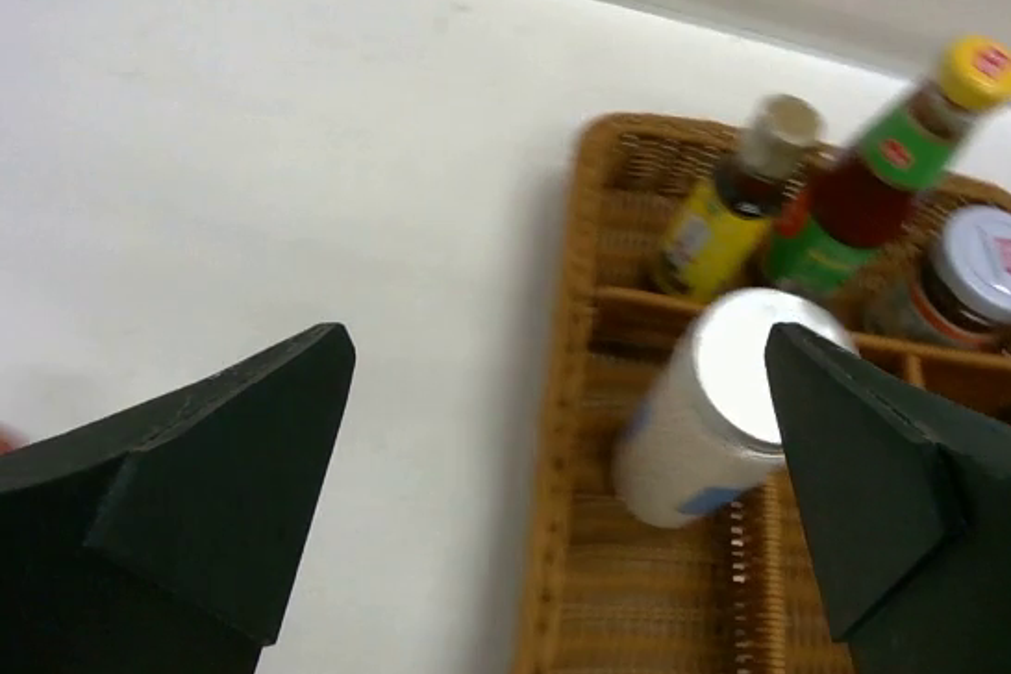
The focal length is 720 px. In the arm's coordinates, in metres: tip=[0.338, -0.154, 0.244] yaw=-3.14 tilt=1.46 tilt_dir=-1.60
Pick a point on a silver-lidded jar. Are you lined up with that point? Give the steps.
Silver-lidded jar: at (713, 399)
Going straight down, the gripper lands at: (460, 558)
Error right in the picture ≈ 0.068 m
Error up in the picture ≈ 0.024 m
Picture right, in the arm's axes = (cos(yaw), sin(yaw)) = (cos(-3.14), sin(-3.14)) = (-1.000, -0.002)
Picture up, in the arm's axes = (-sin(yaw), cos(yaw)) = (0.002, -1.000)
Move = error right × picture right + error up × picture up = 0.068 × (-1.000, -0.002) + 0.024 × (0.002, -1.000) = (-0.068, -0.024) m
New position = tip + move = (0.338, -0.154) + (-0.068, -0.024) = (0.270, -0.178) m
Length of the move = √((-0.068)² + (-0.024)²) = 0.072 m
Lined up (within 0.02 m)? 0.072 ≥ 0.02, so no
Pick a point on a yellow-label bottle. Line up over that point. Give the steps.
Yellow-label bottle: at (726, 199)
Going straight down, the gripper lands at: (460, 558)
Error right in the picture ≈ 0.102 m
Error up in the picture ≈ 0.140 m
Picture right, in the arm's axes = (cos(yaw), sin(yaw)) = (cos(-3.14), sin(-3.14)) = (-1.000, -0.002)
Picture up, in the arm's axes = (-sin(yaw), cos(yaw)) = (0.002, -1.000)
Move = error right × picture right + error up × picture up = 0.102 × (-1.000, -0.002) + 0.140 × (0.002, -1.000) = (-0.102, -0.140) m
New position = tip + move = (0.338, -0.154) + (-0.102, -0.140) = (0.236, -0.294) m
Length of the move = √((-0.102)² + (-0.140)²) = 0.173 m
Lined up before moving (within 0.02 m)? 0.173 ≥ 0.02, so no
